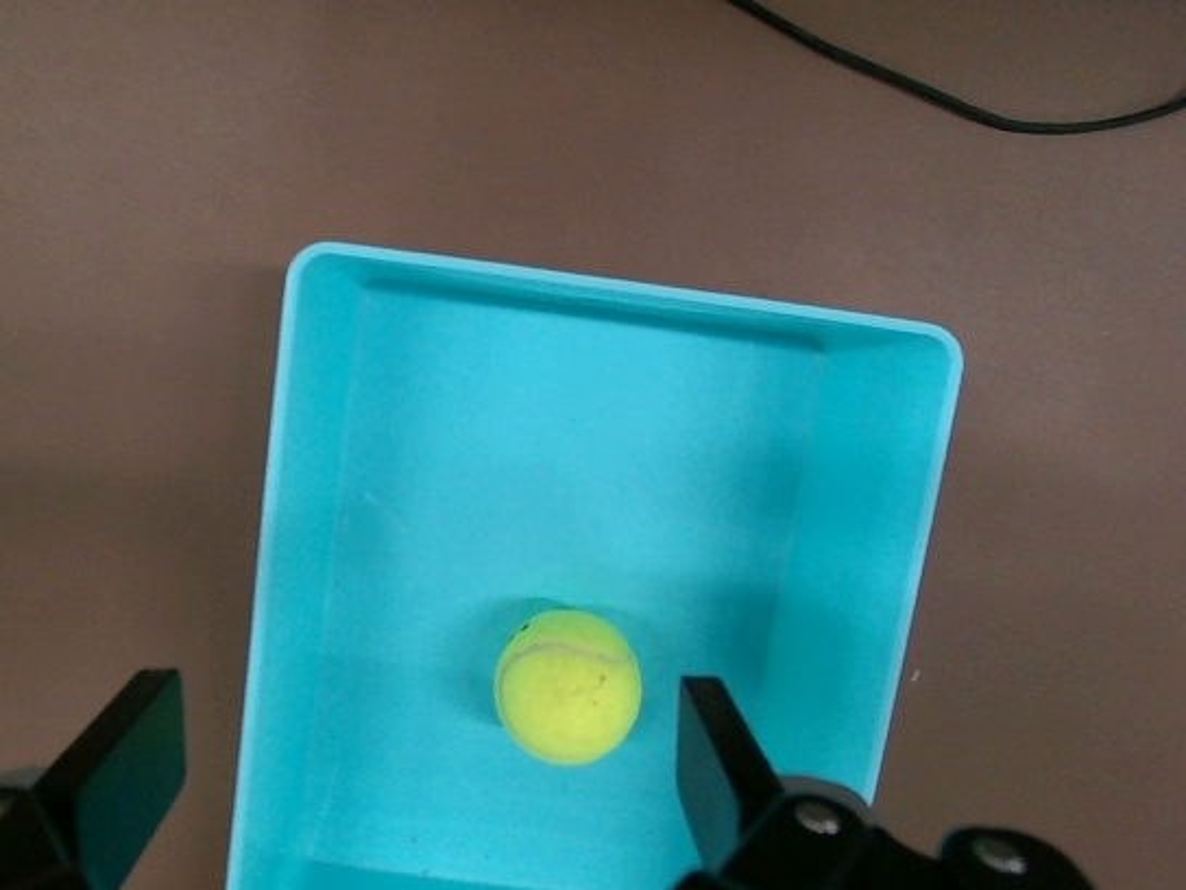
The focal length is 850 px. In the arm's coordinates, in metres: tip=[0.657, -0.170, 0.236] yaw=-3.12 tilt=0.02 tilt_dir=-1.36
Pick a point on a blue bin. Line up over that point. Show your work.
Blue bin: pixel (504, 443)
Spot straight below the gripper: (468, 465)
Gap right in the image ≈ 0.017 m
Gap up in the image ≈ 0.010 m
Image right, in the arm's axes = (cos(yaw), sin(yaw)) = (cos(-3.12), sin(-3.12)) = (-1.000, -0.022)
Image up, in the arm's axes = (-sin(yaw), cos(yaw)) = (0.022, -1.000)
Move = gap right × image right + gap up × image up = 0.017 × (-1.000, -0.022) + 0.010 × (0.022, -1.000) = (-0.017, -0.010) m
New position = tip + move = (0.657, -0.170) + (-0.017, -0.010) = (0.640, -0.180) m
Length of the move = √((-0.017)² + (-0.010)²) = 0.01972 m
Already lined up (within 0.02 m)? 0.01972 < 0.02, so yes
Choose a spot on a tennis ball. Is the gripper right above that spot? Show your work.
Tennis ball: pixel (567, 683)
Spot straight below the gripper: (468, 465)
Gap right in the image ≈ 0.041 m
Gap up in the image ≈ -0.083 m
Image right, in the arm's axes = (cos(yaw), sin(yaw)) = (cos(-3.12), sin(-3.12)) = (-1.000, -0.022)
Image up, in the arm's axes = (-sin(yaw), cos(yaw)) = (0.022, -1.000)
Move = gap right × image right + gap up × image up = 0.041 × (-1.000, -0.022) + (-0.083) × (0.022, -1.000) = (-0.043, 0.082) m
New position = tip + move = (0.657, -0.170) + (-0.043, 0.082) = (0.614, -0.088) m
Length of the move = √((-0.043)² + 0.082²) = 0.093 m
Lined up (within 0.02 m)? 0.093 ≥ 0.02, so no
